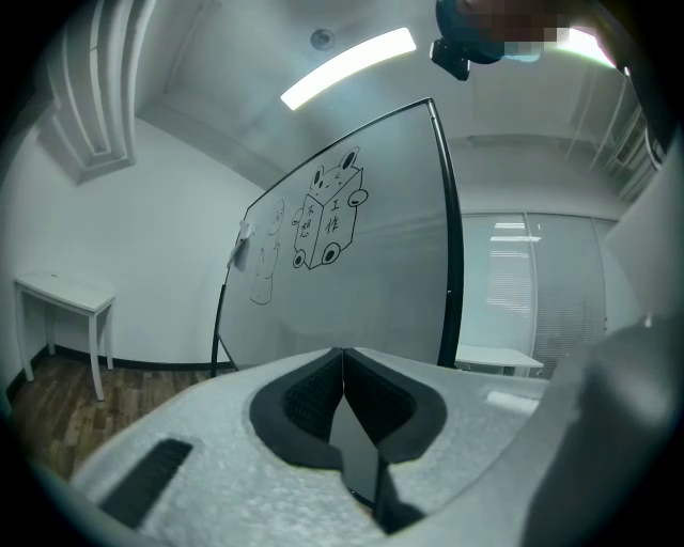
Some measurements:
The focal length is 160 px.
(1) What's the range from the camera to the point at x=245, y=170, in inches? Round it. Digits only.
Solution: 73
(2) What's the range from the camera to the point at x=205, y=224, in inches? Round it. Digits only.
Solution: 57
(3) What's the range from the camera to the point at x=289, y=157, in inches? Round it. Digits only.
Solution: 95
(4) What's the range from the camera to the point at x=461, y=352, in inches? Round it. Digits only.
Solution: 54
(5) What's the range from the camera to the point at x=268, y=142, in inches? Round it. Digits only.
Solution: 81
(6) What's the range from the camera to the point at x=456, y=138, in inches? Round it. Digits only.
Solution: 60
